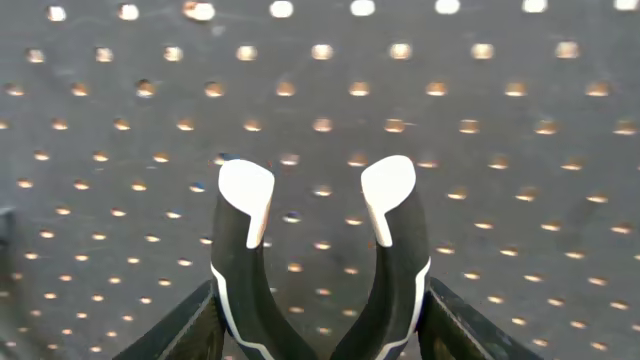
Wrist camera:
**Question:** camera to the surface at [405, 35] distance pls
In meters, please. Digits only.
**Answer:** 0.106

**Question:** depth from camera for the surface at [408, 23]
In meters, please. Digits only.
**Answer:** 0.105

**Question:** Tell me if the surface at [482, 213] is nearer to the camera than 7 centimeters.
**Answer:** No.

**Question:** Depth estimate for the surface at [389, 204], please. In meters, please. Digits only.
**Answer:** 0.074

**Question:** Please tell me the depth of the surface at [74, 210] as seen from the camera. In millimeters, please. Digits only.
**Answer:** 144

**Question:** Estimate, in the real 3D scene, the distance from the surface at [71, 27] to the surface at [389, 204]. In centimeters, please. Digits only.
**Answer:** 12.5

